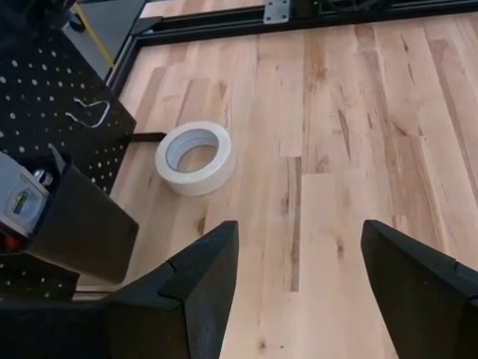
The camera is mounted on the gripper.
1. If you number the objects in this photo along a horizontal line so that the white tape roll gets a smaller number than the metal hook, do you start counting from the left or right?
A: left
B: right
B
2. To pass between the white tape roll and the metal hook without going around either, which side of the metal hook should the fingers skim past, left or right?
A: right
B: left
A
